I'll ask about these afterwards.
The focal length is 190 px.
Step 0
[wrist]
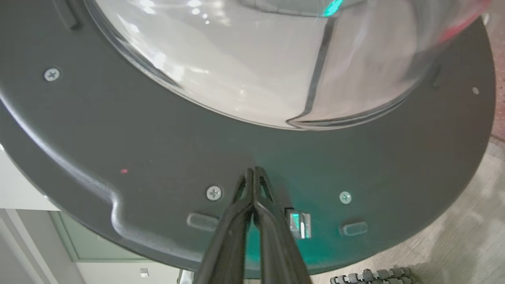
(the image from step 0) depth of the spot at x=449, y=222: 0.424m
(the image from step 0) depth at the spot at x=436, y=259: 0.442m
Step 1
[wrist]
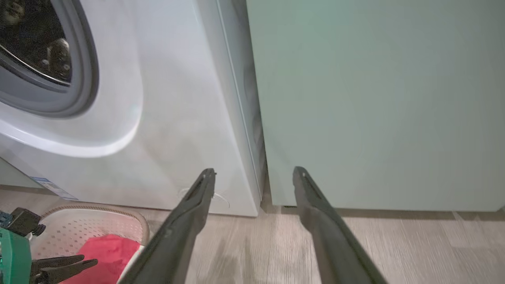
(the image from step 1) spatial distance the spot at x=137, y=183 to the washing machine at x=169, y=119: 0.228m
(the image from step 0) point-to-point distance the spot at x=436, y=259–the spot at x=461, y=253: 0.063m
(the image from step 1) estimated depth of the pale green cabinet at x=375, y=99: 0.200m
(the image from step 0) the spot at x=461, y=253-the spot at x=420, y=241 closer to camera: the spot at x=461, y=253
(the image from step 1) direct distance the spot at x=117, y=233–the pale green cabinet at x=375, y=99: 0.535m
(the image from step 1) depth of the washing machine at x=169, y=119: 0.250m
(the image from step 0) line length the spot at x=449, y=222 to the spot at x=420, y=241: 0.102m
